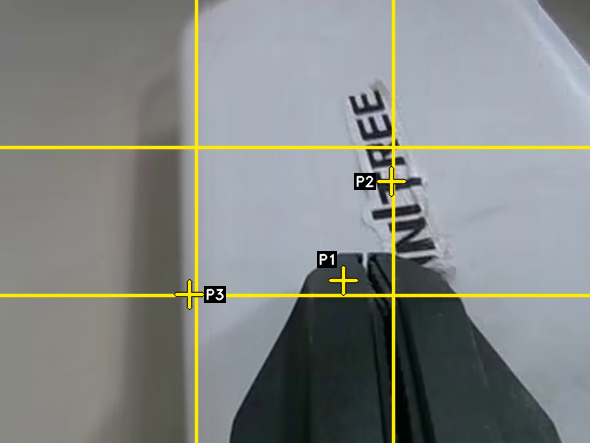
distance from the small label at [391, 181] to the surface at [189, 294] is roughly 0.043 meters
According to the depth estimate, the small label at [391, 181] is 0.121 meters from the camera.
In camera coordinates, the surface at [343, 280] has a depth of 0.080 meters.
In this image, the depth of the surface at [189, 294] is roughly 0.127 meters.
